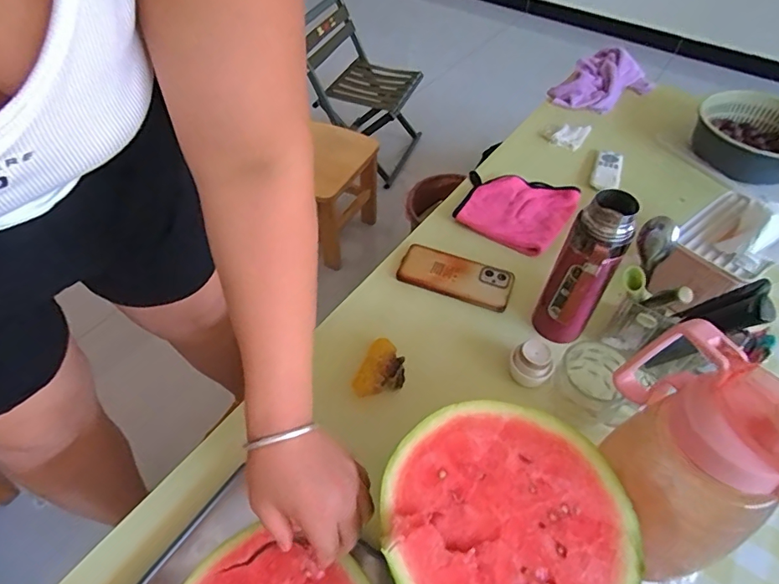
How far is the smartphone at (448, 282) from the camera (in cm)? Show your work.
Edges: (401, 260), (510, 294)
Physical size parallel to the image plane: about 16.9 cm
Size in pixels = sqrt((510 - 401)^2 + (294 - 260)^2) = 114 px
Focal length: about 480 px
Depth = focal length * physical size / size in pixels = 480 * 16.9 / 114 = 71.2 cm
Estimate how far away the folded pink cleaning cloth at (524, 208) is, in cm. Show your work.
Edges: (468, 175), (570, 218)
Physical size parallel to the image plane: about 18.7 cm
Size in pixels = sqrt((570 - 468)^2 + (218 - 175)^2) = 111 px
Depth = focal length * physical size / size in pixels = 480 * 18.7 / 111 = 80.9 cm
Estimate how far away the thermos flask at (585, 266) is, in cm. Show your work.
Edges: (624, 191), (544, 338)
Physical size parallel to the image plane: about 20.3 cm
Size in pixels = sqrt((624 - 544)^2 + (338 - 191)^2) = 167 px
Depth = focal length * physical size / size in pixels = 480 * 20.3 / 167 = 58.3 cm
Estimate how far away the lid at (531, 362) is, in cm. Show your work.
Edges: (532, 337), (532, 387)
Physical size parallel to the image plane: about 6.3 cm
Size in pixels = 387 - 337 = 50 px
Depth = focal length * physical size / size in pixels = 480 * 6.3 / 50 = 60.5 cm
